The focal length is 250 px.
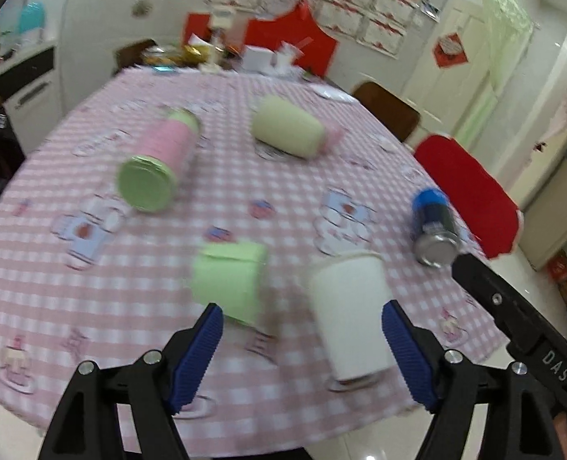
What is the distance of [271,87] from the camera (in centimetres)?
65.9

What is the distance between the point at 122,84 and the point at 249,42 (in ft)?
2.103

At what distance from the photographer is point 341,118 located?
1.992 ft

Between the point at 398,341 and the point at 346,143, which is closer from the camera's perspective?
the point at 398,341

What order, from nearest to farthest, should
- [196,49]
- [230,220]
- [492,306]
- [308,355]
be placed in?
[492,306] < [308,355] < [230,220] < [196,49]

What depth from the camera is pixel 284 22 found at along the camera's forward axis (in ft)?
2.595

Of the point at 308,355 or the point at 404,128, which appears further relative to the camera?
the point at 404,128

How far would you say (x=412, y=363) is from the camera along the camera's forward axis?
0.248 feet

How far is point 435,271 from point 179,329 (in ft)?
1.026

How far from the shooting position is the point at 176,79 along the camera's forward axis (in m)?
0.547

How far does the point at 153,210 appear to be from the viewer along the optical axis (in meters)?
0.236

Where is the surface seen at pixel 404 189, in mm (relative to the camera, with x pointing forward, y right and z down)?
(428, 221, -77)

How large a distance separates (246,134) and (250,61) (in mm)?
567

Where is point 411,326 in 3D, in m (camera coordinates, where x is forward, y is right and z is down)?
(0.087, 0.051, 0.038)

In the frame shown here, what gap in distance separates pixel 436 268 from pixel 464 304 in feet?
0.219

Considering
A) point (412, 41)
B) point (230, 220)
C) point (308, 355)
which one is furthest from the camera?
point (412, 41)

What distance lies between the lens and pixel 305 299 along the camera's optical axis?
0.223m

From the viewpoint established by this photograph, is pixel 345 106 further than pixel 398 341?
Yes

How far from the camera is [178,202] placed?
0.857 feet

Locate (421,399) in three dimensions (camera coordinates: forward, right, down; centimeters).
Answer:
(6.2, 4.6, 5.8)

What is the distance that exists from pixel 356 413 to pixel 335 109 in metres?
0.709

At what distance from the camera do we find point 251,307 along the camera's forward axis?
0.161 metres
